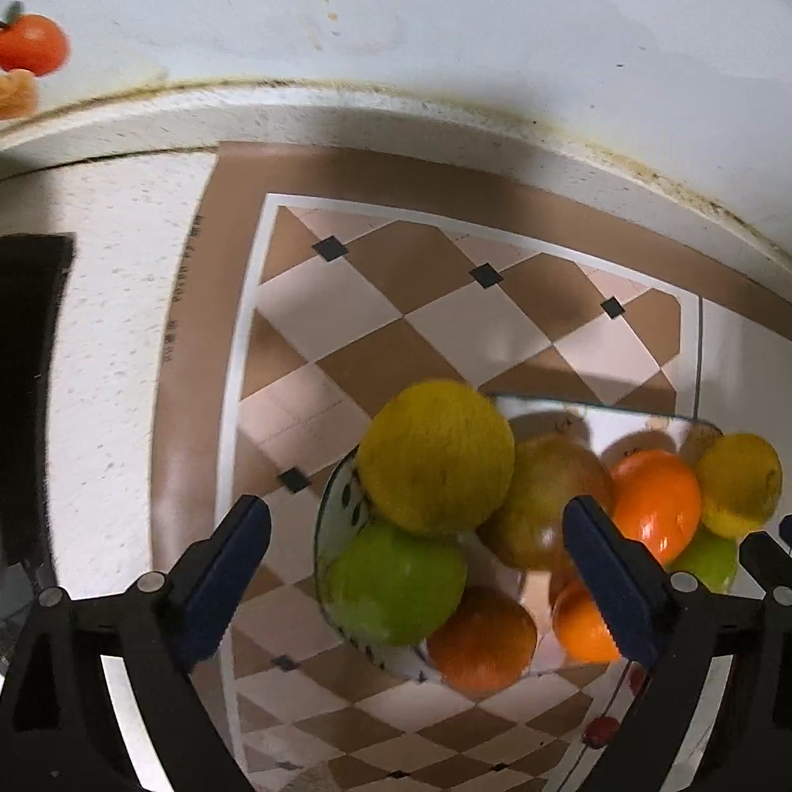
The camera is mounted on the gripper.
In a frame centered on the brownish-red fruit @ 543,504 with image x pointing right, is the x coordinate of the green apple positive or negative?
negative
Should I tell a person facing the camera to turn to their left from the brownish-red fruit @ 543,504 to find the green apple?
no
